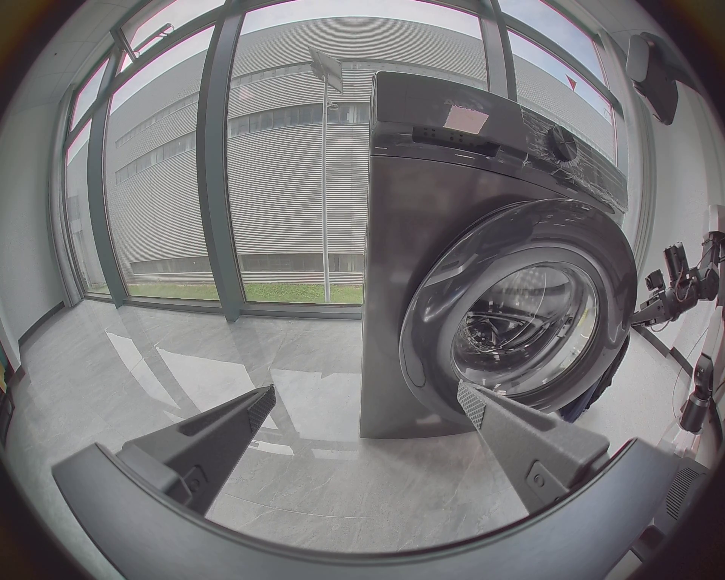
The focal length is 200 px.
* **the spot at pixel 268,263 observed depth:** 106.5 cm
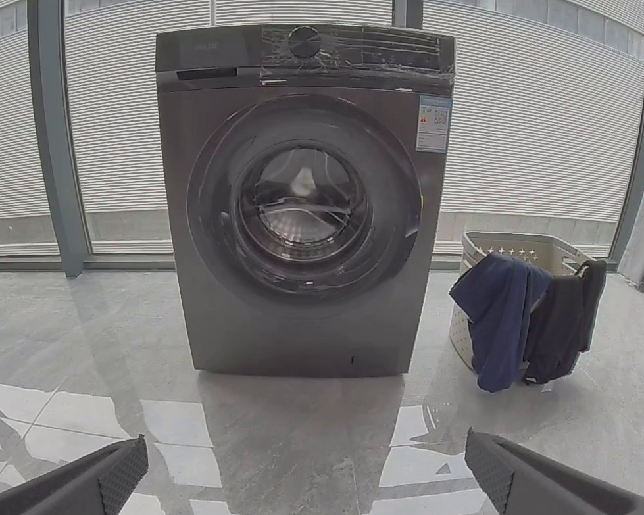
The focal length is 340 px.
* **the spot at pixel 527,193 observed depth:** 155.2 cm
